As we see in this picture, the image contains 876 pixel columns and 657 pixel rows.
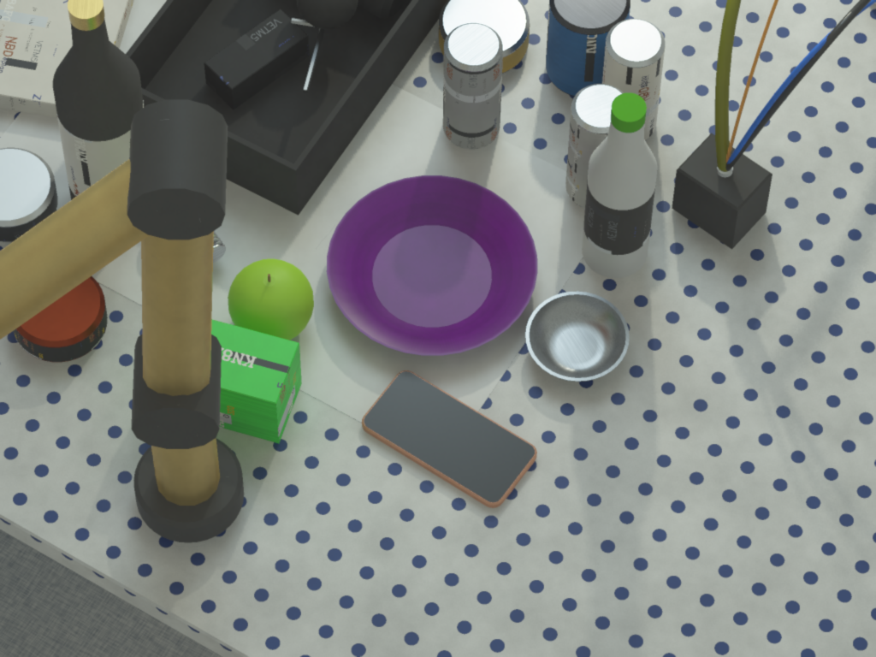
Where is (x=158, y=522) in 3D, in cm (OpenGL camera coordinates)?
(-23.9, -16.6, -288.7)

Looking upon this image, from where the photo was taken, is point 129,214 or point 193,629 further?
point 193,629

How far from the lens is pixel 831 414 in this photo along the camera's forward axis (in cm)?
297.8

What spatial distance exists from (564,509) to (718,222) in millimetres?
312

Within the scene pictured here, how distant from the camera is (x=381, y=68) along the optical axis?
310.3 centimetres

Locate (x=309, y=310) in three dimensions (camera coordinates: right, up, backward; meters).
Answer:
(-0.114, 0.015, -2.978)

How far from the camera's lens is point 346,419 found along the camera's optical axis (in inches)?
117.03

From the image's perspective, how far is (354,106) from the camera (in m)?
3.081

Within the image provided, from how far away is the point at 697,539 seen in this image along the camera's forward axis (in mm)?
2915

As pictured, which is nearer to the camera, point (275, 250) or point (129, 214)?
point (129, 214)

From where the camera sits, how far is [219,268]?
305.0cm

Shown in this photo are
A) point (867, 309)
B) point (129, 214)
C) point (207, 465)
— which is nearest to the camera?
point (129, 214)

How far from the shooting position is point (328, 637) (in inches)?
112.83

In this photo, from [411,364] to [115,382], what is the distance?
26.3cm

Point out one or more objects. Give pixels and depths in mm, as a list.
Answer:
- bowl (577, 336): 3011 mm
- bottle (94, 98): 2896 mm

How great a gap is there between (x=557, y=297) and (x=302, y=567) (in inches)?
13.46

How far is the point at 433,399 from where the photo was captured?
9.754 feet

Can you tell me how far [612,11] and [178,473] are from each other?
0.599 metres
